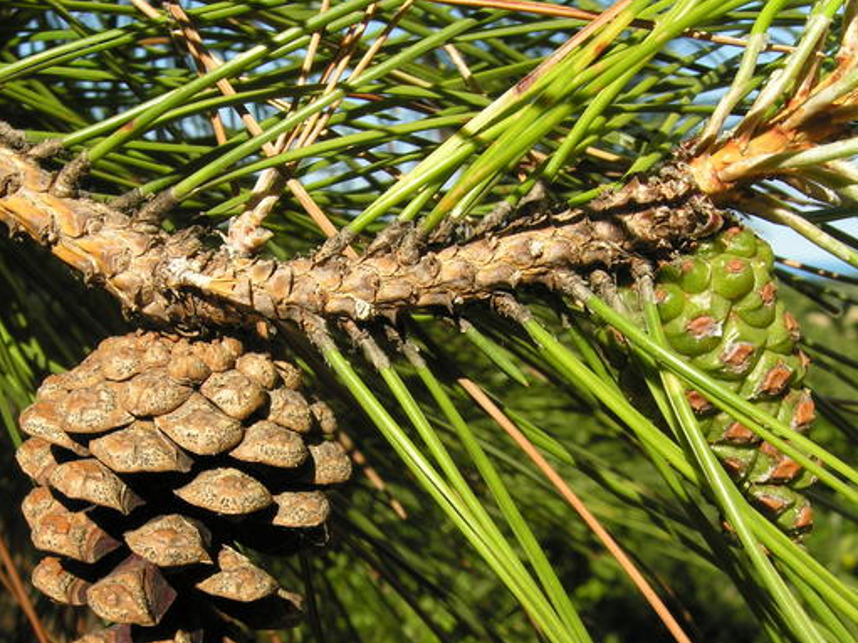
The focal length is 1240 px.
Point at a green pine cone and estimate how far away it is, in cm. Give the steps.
Position in the image: (742, 361)
Endpoints: (709, 240), (793, 533)
Size in the image = sqrt((793 - 709)**2 + (533 - 240)**2) = 305 px
Actual size ~ 4.7 cm
Depth = focal length * actual size / size in the image = 1240 * 4.7 / 305 = 19.1 cm
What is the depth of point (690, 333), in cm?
18.9
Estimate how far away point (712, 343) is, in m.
0.188
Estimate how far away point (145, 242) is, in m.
0.194
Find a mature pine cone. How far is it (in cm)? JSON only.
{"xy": [172, 507], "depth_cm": 19.5}
